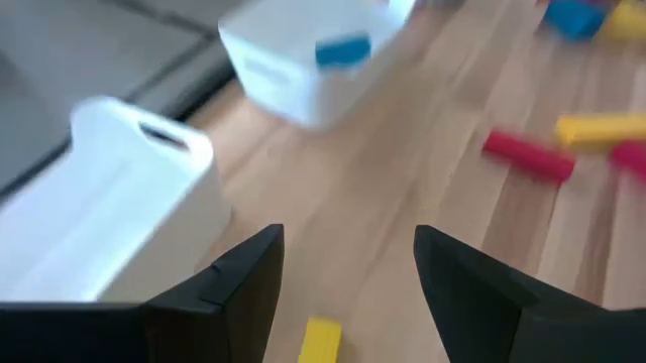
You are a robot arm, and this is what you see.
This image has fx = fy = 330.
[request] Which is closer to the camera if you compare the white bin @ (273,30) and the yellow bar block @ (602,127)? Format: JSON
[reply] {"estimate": "yellow bar block"}
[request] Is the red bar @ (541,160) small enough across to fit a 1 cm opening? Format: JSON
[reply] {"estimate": false}
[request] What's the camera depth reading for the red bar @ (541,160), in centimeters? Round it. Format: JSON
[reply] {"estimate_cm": 29}
